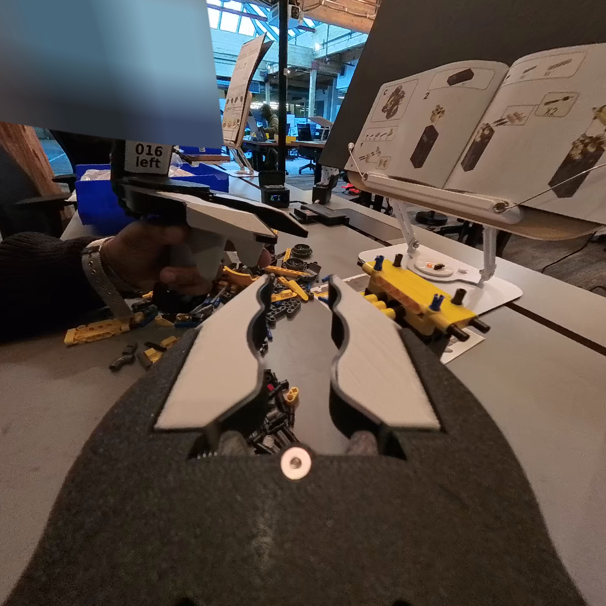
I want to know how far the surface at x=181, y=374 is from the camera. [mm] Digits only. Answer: 76
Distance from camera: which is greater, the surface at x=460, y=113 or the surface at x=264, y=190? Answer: surface at x=264, y=190
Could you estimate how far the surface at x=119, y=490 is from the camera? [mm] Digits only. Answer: 51
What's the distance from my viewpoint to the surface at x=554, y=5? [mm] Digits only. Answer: 236
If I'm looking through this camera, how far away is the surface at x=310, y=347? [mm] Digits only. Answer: 277
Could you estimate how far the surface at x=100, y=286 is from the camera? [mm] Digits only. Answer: 250
